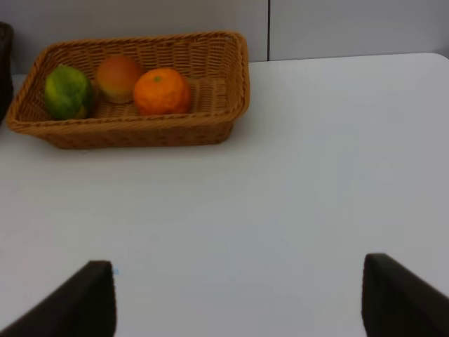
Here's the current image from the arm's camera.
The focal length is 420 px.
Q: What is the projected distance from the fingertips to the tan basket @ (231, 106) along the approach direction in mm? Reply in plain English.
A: Looks like 436 millimeters.
